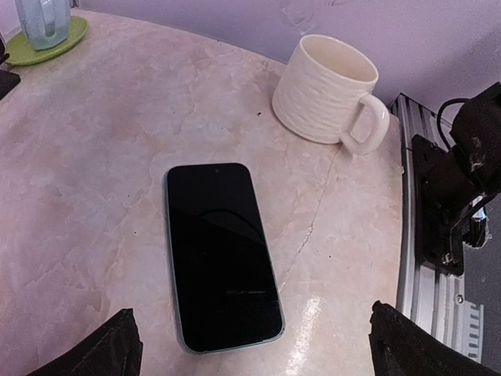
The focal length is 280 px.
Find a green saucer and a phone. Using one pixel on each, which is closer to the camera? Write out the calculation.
Green saucer: pixel (79, 23), depth ≈ 32.2 cm
Phone: pixel (227, 293), depth ≈ 18.3 cm
Depths: 18.3 < 32.2
Closer: phone
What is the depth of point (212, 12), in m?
0.422
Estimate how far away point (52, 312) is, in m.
0.147
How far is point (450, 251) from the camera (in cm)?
23.2
